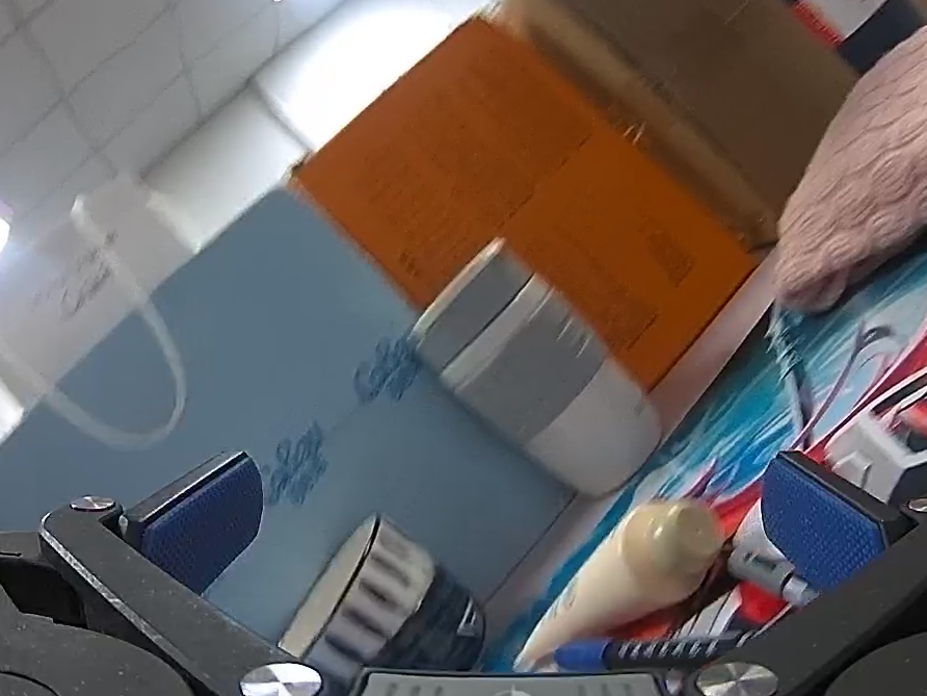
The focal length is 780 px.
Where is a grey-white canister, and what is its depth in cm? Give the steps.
Location: (536, 384)
Opposite edges: (492, 431), (588, 326)
Size in the image = sqrt((588 - 492)**2 + (431 - 326)**2) = 142 px
Actual size ~ 7.7 cm
Distance = focal length * actual size / size in the image = 780 * 7.7 / 142 = 42.3 cm
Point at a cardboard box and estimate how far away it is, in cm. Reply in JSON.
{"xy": [640, 20], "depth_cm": 50.1}
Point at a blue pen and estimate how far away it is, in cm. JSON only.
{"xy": [640, 654], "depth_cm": 22.3}
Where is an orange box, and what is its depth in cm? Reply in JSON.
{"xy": [515, 165], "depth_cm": 53.1}
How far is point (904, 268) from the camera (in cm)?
31.1
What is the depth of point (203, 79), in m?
3.635
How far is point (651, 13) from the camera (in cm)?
50.2
